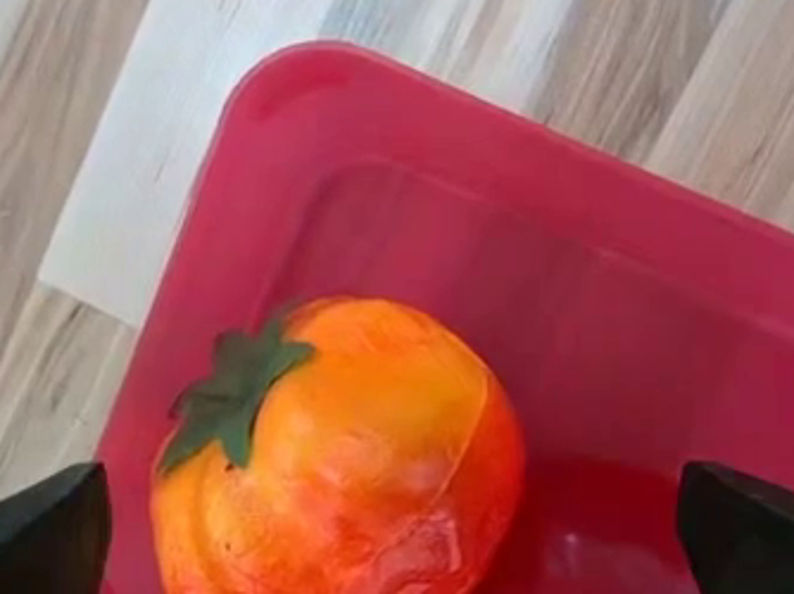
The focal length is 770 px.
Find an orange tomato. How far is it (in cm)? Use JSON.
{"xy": [341, 493], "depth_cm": 12.5}
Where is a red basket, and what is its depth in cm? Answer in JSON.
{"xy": [742, 364], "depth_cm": 19.6}
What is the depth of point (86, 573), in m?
0.099
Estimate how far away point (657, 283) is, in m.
0.196
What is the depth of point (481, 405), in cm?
13.3
